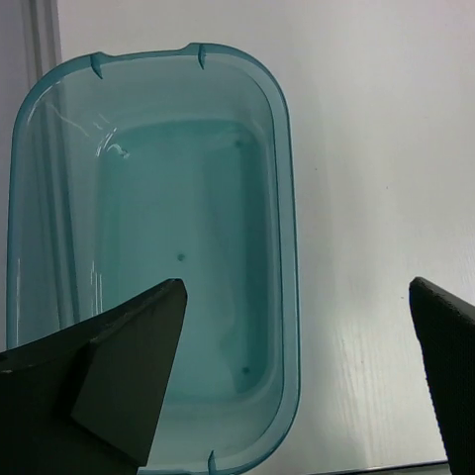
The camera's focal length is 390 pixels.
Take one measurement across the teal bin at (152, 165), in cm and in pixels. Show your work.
Physical span ≈ 24.8 cm
Edges: (8, 263), (296, 256)
Apparent span = √((296 - 8)² + (263 - 256)²) = 288 px
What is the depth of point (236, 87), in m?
0.353
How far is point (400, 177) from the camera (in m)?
0.392
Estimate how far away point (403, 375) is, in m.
0.375
